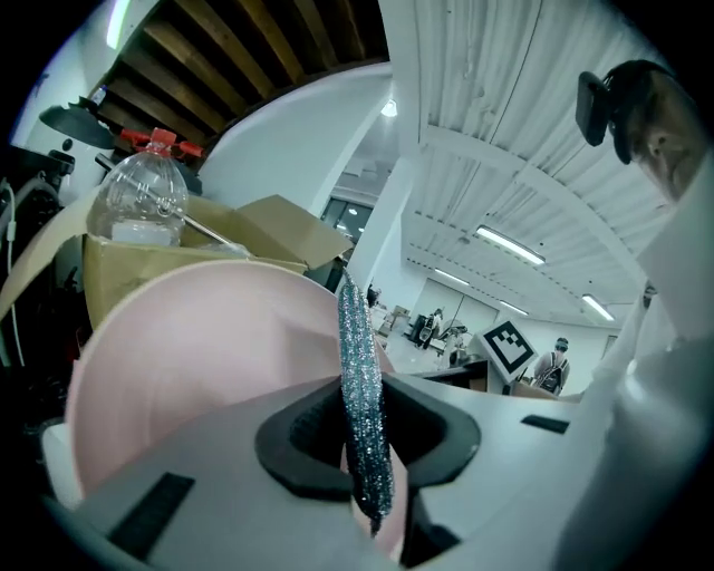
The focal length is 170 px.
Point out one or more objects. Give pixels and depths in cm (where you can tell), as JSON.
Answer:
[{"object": "clear plastic bottle", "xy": [138, 201]}, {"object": "plate", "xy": [189, 346]}, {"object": "scrubber", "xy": [363, 400], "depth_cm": 7.8}]

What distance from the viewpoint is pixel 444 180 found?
1.94m

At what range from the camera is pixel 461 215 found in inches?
97.02

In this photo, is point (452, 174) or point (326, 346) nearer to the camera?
point (326, 346)

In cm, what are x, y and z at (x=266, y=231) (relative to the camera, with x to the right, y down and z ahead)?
(-39.4, -23.9, 63.5)

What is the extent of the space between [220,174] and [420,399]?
1933 millimetres

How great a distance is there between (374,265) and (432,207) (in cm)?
200.0

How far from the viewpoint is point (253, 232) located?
64.3 centimetres

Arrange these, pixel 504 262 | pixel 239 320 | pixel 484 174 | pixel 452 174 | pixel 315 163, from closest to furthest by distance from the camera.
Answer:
1. pixel 239 320
2. pixel 315 163
3. pixel 484 174
4. pixel 452 174
5. pixel 504 262

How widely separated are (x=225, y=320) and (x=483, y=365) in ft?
0.78

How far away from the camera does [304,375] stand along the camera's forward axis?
5.79 inches

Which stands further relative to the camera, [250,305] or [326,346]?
[326,346]

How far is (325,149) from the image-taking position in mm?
816

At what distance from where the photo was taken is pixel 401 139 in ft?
4.50

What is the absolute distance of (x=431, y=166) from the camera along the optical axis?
1.83 metres

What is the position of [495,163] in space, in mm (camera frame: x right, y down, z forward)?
(1289, -1186, 1112)

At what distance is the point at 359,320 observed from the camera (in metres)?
0.10

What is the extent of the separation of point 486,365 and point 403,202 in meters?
1.76
